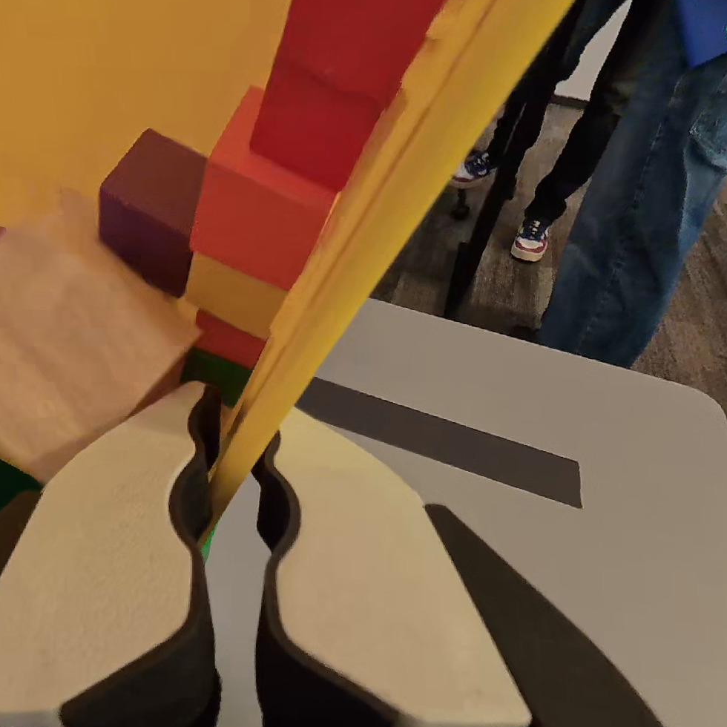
If you stretched a string from point [553, 203] straight to point [461, 362], how long would it be? In cm, please. Answer in JSON.
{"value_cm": 209.8}

What's the length of the vector from point [634, 471] to point [708, 716]? In cm, please. Answer in JSON.
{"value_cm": 17.9}

Quick one: point [716, 317] or point [461, 362], which is farther out from the camera? Answer in JSON.
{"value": "point [716, 317]"}

